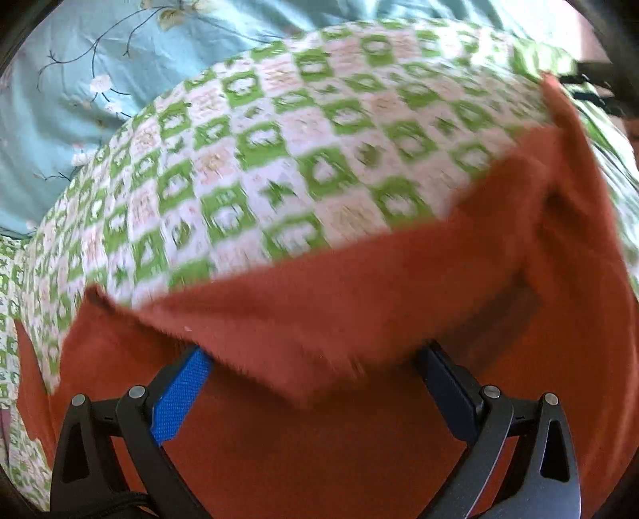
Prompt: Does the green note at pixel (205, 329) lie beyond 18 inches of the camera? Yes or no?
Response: no green note in view

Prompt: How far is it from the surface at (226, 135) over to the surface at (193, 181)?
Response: about 2.2 inches

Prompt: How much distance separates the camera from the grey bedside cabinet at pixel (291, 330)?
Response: no grey bedside cabinet in this image

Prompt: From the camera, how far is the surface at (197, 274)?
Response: about 6.9 inches

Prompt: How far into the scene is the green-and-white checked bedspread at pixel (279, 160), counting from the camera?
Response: about 7.6 inches

